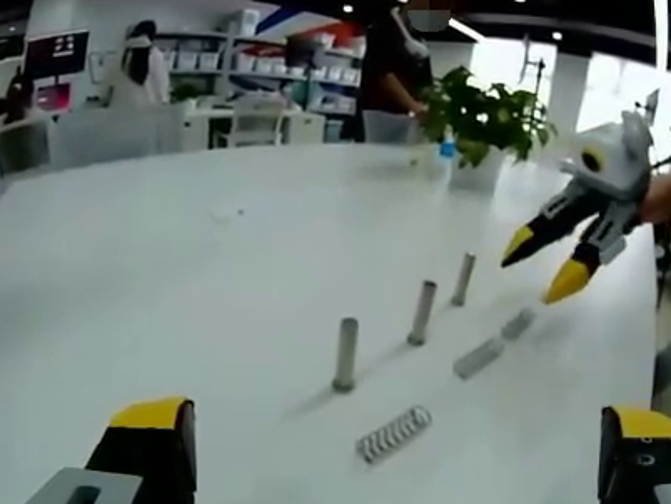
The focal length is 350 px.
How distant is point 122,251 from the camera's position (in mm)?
400

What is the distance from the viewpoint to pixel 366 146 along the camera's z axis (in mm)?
1416

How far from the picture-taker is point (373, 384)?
0.805 ft

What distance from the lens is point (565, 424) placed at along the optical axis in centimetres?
19.6

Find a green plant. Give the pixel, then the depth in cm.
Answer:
(486, 117), 80.2 cm

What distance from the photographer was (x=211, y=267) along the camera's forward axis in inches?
15.15

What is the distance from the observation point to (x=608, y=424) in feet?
0.252

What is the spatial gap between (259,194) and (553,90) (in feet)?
16.895

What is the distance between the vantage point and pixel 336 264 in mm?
418

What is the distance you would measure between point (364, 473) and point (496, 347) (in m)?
0.173

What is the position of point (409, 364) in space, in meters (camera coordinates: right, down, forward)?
(0.056, 0.090, 0.265)

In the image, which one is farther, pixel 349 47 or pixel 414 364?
pixel 349 47

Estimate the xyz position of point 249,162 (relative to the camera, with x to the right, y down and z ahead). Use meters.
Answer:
(-0.240, -0.237, 0.920)

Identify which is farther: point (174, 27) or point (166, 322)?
point (174, 27)

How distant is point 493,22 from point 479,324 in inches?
232.07

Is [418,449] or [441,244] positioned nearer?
[418,449]

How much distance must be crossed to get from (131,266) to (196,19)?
17.542 ft

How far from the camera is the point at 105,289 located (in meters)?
0.318
